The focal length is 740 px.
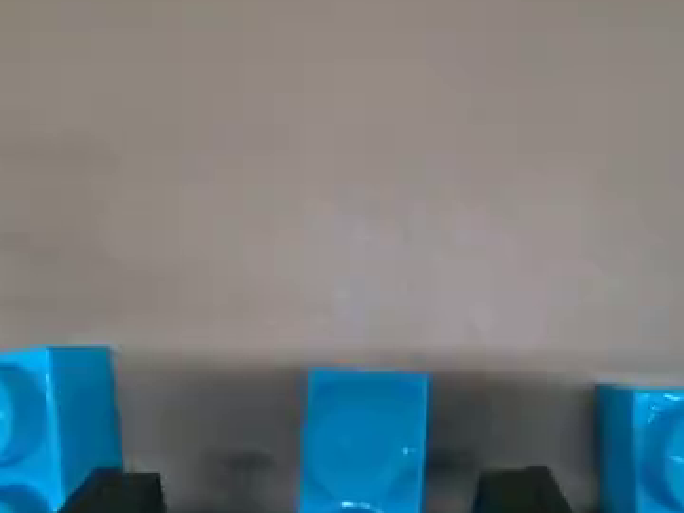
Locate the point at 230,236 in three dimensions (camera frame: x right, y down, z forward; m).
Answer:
(-0.035, -0.006, 0.235)

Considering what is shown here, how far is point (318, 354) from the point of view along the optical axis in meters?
0.227

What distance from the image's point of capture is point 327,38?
0.239m

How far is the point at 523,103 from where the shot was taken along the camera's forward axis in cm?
22.9

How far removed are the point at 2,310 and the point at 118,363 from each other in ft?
0.140

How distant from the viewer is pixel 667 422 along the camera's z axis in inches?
6.76

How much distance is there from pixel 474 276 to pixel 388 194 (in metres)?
0.037

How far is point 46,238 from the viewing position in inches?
9.50

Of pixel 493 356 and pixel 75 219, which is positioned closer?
pixel 493 356

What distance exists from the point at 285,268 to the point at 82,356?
0.065 meters

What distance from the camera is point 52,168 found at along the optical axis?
0.800 ft

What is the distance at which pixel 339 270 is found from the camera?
9.03 inches

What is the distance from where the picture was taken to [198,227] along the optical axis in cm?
23.6

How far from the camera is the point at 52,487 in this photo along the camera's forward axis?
19.3 cm

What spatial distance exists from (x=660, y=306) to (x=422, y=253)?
2.88 inches

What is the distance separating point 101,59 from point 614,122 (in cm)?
16.8

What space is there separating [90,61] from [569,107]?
6.19 inches

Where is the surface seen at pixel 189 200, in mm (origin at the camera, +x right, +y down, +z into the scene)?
(-49, -18, 237)

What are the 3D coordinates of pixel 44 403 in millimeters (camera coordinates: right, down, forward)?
(-78, 39, 196)
